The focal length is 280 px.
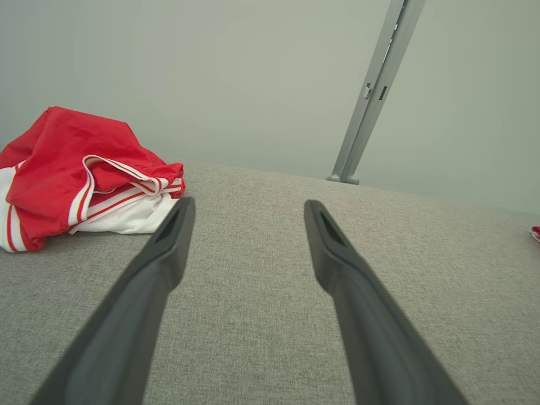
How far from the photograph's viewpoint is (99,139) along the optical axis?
0.326 metres

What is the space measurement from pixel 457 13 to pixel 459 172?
41.8 cm

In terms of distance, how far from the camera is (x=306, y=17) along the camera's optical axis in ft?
1.772

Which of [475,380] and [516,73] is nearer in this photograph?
[475,380]

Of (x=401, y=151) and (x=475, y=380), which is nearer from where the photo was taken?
(x=475, y=380)

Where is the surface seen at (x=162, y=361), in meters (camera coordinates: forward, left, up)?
(0.181, 0.073, -0.109)

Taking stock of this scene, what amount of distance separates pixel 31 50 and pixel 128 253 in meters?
0.560

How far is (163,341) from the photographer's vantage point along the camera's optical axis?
7.50 inches

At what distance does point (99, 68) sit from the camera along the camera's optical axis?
19.97 inches

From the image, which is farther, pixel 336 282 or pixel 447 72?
pixel 447 72

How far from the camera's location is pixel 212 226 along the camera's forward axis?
0.296 metres

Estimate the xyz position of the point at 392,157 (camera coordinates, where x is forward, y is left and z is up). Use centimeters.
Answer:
(78.6, -33.5, 12.4)

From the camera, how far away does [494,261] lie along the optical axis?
352 millimetres

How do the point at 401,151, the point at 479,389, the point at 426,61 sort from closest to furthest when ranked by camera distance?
the point at 479,389
the point at 426,61
the point at 401,151

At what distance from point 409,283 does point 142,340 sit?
287mm

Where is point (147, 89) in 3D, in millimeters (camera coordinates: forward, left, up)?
(548, 259, 242)

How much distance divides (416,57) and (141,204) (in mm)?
677

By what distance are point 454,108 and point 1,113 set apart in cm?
110.6

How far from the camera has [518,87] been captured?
0.679 m

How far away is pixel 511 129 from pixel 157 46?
0.886 metres

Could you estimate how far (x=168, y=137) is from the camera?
62.1 cm

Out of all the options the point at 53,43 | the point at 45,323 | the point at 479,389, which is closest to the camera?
the point at 45,323

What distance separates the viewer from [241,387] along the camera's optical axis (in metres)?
0.181
